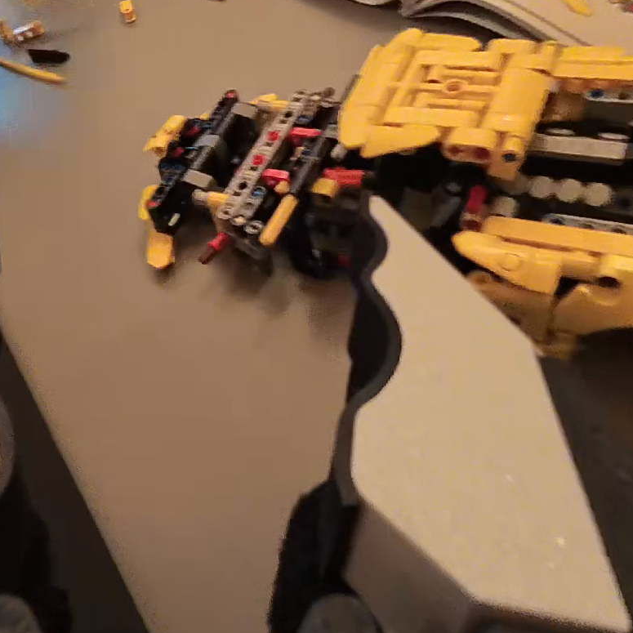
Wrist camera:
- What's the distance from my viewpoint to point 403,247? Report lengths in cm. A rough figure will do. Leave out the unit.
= 12
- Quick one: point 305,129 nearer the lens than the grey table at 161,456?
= no
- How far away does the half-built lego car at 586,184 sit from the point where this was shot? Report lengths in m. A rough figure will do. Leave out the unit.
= 0.24
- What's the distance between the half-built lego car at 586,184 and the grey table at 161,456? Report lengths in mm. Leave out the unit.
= 176
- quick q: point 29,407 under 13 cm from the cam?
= no
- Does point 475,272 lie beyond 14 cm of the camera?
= yes
